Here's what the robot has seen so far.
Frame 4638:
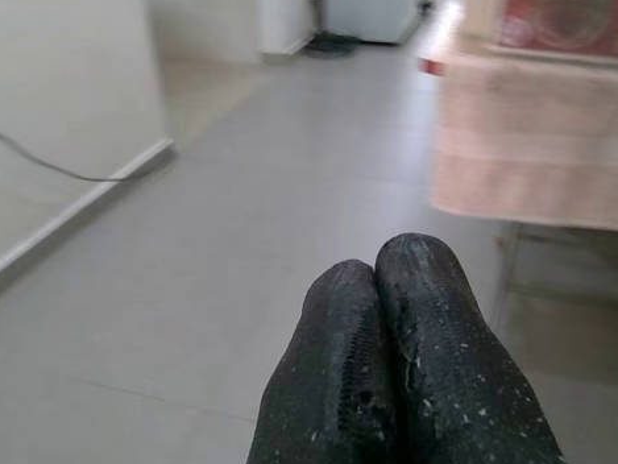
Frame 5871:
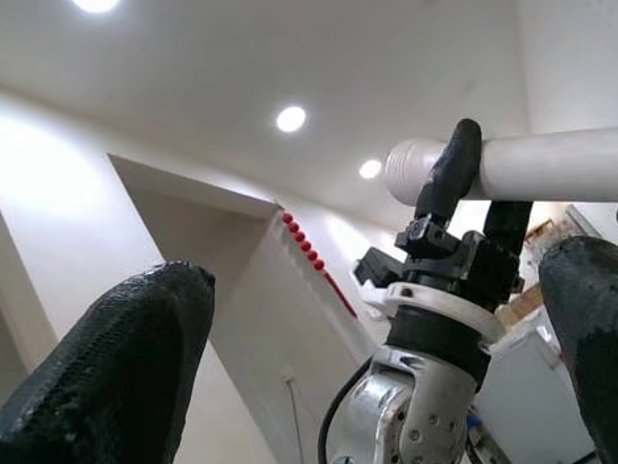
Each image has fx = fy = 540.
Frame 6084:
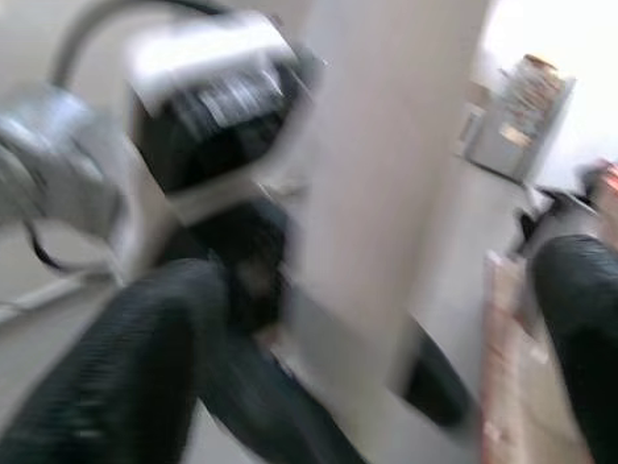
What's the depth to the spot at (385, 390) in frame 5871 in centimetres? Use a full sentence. The spot at (385, 390) in frame 5871 appears at a camera distance of 27.8 centimetres.
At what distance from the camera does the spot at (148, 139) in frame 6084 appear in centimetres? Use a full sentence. In camera coordinates, the spot at (148, 139) in frame 6084 has a depth of 14.5 centimetres.
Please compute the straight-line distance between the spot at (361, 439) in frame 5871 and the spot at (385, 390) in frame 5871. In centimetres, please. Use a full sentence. Measured point to point, the spot at (361, 439) in frame 5871 and the spot at (385, 390) in frame 5871 are 2.6 centimetres apart.
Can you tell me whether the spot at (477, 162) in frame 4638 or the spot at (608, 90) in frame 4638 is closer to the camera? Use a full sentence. For the spot at (477, 162) in frame 4638 versus the spot at (608, 90) in frame 4638, closer to the camera is the spot at (608, 90) in frame 4638.
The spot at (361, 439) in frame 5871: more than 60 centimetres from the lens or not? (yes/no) No.
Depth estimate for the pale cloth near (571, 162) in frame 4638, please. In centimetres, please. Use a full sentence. The camera is separated from the pale cloth near (571, 162) in frame 4638 by 69.6 centimetres.
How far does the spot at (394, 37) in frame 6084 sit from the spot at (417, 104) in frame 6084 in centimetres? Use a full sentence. The straight-line distance between the spot at (417, 104) in frame 6084 and the spot at (394, 37) in frame 6084 is 1.4 centimetres.
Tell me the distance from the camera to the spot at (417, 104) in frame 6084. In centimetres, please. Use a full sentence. The camera's distance to the spot at (417, 104) in frame 6084 comes out to 10.7 centimetres.
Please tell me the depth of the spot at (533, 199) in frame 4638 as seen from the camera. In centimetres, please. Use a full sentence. Looking through the camera, the spot at (533, 199) in frame 4638 is about 74.4 centimetres away.
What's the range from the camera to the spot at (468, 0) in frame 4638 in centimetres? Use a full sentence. Along the camera's viewing axis, the spot at (468, 0) in frame 4638 is 76.0 centimetres out.
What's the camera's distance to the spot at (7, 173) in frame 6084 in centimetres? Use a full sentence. The spot at (7, 173) in frame 6084 is at a depth of 27.0 centimetres.
